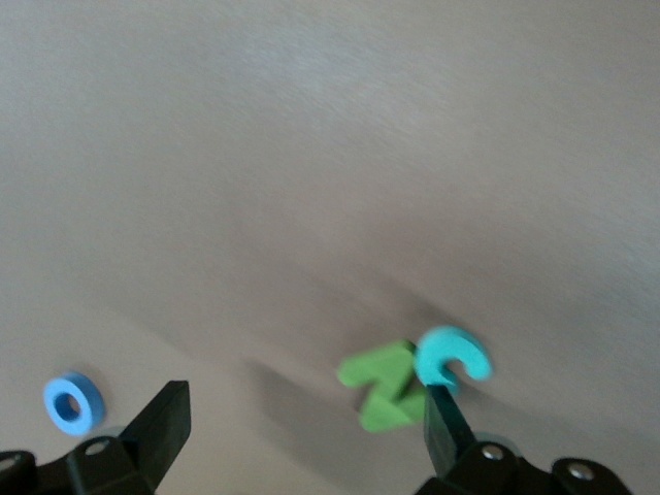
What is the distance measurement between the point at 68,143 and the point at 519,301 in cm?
20.4

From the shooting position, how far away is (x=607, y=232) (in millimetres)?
128

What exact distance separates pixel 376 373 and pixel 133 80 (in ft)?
0.52

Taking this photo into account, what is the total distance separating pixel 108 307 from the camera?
0.643ft

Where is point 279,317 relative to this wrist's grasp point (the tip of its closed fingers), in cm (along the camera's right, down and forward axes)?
(-1.2, -3.5, 0.5)

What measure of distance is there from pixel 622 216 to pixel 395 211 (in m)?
0.07

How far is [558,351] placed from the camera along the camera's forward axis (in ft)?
0.46

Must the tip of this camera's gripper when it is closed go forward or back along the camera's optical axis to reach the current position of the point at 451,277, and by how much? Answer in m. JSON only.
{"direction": "back", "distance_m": 0.019}

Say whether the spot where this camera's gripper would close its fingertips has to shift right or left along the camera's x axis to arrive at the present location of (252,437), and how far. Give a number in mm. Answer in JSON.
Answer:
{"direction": "left", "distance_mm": 28}

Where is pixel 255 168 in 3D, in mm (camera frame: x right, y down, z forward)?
(-31, -33, 159)

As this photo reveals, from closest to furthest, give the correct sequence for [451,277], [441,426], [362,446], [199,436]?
[441,426] → [451,277] → [362,446] → [199,436]

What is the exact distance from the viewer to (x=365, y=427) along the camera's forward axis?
0.534ft

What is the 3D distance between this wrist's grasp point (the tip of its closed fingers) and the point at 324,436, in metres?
0.02

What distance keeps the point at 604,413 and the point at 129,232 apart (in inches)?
8.07

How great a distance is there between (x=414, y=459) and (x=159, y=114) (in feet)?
0.59

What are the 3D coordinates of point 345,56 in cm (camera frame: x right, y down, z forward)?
(0.4, -6.9, 14.1)

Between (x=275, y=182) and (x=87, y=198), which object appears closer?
(x=275, y=182)

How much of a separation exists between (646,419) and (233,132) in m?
0.18

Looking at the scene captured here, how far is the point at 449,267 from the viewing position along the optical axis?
145mm

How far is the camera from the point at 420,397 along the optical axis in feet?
0.49

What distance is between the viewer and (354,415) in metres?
0.17

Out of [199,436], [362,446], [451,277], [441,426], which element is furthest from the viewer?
[199,436]

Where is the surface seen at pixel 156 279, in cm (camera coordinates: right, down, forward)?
(-8.2, 1.3, 18.4)

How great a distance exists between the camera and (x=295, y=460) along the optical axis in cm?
18.1

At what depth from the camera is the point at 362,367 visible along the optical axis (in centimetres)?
15.9

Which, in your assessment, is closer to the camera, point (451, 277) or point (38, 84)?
point (451, 277)

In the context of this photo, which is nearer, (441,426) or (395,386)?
(441,426)
